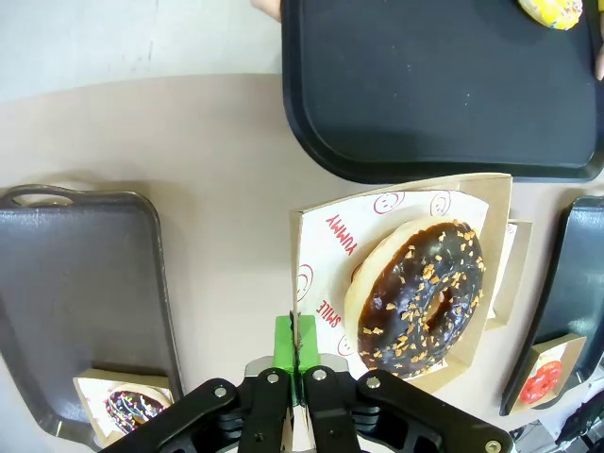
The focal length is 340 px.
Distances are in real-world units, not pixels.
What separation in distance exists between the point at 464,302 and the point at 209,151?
24.7 cm

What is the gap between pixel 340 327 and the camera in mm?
150

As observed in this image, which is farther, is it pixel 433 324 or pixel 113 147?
pixel 113 147

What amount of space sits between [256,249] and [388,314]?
0.703ft

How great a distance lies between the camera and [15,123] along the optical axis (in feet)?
0.86

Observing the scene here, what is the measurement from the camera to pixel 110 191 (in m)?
0.30

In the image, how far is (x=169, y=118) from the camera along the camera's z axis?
28.8cm

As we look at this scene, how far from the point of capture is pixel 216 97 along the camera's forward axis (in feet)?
0.95

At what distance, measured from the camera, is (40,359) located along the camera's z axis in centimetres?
34.8

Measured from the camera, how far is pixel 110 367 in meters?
0.36

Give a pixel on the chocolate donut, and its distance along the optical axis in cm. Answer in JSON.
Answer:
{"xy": [420, 297], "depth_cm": 14.4}

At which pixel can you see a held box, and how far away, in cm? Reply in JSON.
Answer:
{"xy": [498, 236], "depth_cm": 17.0}

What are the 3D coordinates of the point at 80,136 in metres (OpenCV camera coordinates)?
(-0.219, -0.094, 0.280)

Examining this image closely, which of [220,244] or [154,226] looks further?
[220,244]

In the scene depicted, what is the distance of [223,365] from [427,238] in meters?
0.32

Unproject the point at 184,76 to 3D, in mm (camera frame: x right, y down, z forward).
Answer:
(-107, -141, 278)

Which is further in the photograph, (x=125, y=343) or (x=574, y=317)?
(x=574, y=317)

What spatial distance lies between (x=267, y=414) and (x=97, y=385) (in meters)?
0.37

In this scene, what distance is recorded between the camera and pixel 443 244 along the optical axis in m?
0.14
